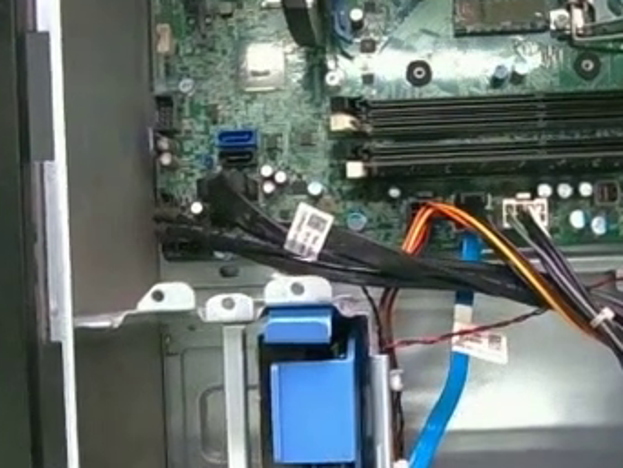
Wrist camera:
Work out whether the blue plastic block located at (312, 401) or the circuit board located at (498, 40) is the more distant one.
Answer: the circuit board
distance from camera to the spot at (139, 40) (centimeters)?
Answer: 31.5 cm
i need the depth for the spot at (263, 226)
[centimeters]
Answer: 26.7 cm
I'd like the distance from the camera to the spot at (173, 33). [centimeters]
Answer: 34.0 cm
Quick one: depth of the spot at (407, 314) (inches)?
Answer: 13.3 in
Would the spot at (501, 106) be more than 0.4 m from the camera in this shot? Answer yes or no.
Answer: no
